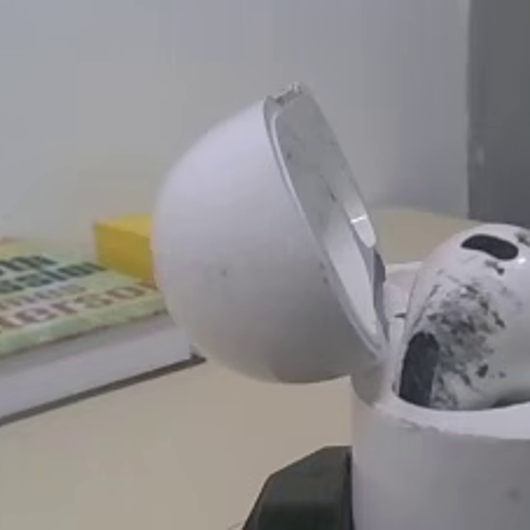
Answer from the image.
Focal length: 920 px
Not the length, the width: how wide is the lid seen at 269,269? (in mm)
17 mm
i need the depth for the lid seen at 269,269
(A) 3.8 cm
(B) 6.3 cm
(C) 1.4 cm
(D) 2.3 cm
B
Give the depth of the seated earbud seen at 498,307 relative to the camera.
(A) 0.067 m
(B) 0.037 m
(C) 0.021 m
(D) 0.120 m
A
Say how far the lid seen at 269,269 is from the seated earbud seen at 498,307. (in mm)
17 mm
